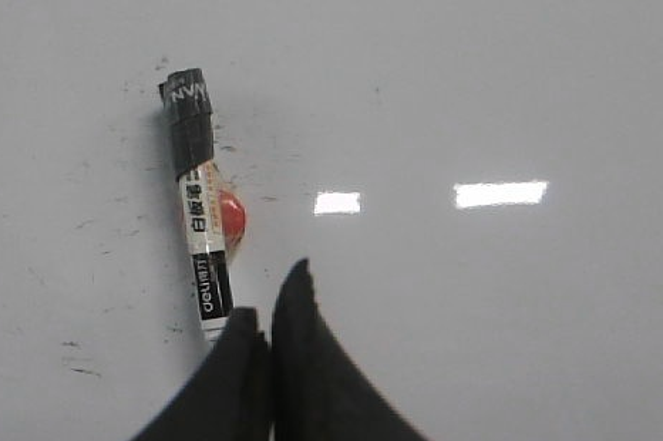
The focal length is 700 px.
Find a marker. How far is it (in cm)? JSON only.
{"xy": [185, 98], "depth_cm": 30.4}
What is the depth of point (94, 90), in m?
0.329
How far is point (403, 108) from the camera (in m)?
0.333
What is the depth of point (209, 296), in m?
0.300
